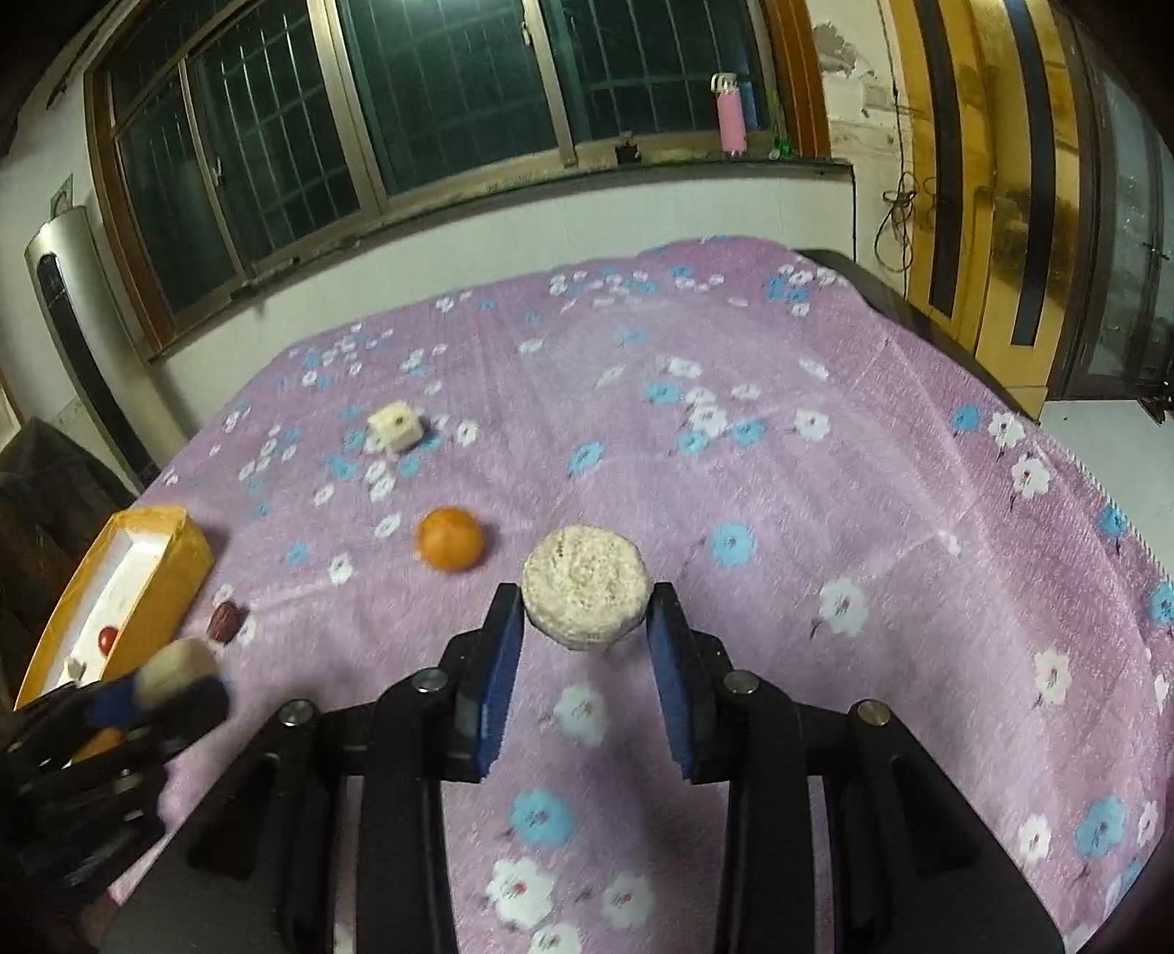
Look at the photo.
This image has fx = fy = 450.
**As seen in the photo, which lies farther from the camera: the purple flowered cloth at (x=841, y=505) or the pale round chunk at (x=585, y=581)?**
The purple flowered cloth

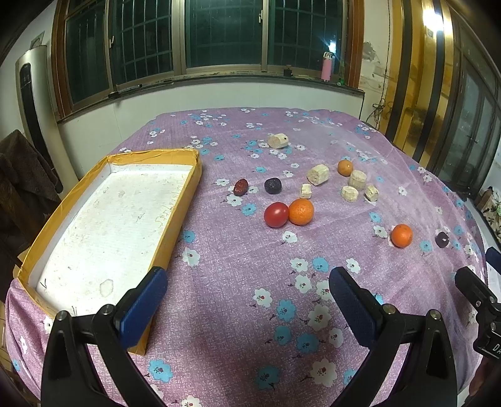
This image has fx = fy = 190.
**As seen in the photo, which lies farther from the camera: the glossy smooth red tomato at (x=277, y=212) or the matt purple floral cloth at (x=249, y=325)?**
The glossy smooth red tomato

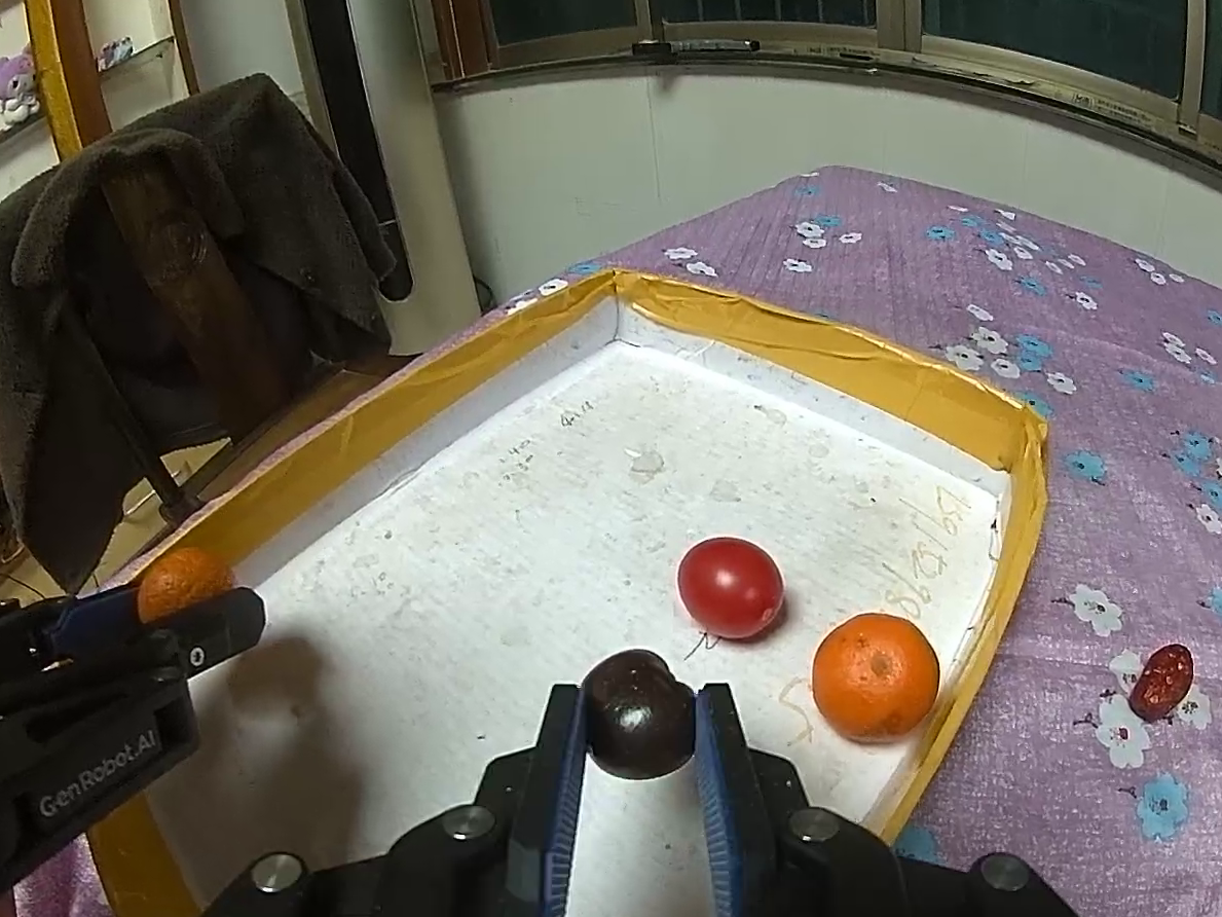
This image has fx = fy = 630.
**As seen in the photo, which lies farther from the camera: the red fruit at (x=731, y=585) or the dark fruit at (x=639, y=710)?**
The red fruit

